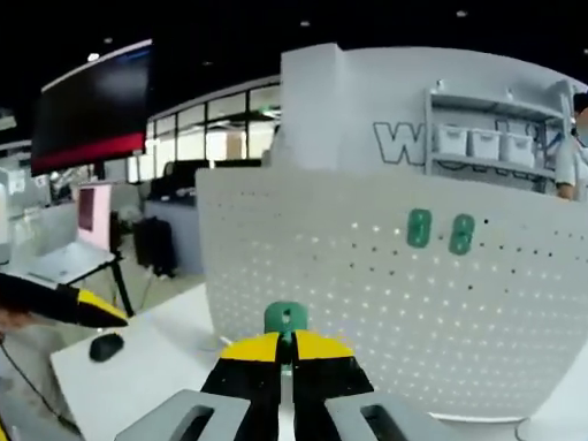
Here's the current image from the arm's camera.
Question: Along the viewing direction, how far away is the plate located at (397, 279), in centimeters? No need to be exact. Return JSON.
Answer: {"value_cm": 27}

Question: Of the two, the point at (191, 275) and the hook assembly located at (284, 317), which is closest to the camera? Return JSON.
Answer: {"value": "hook assembly located at (284, 317)"}

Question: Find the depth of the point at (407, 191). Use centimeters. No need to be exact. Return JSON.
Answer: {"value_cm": 24}

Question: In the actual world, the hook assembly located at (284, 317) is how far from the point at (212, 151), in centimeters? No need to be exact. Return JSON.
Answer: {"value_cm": 474}

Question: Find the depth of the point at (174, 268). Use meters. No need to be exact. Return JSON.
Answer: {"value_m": 2.49}

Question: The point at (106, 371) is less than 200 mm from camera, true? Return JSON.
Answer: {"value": false}

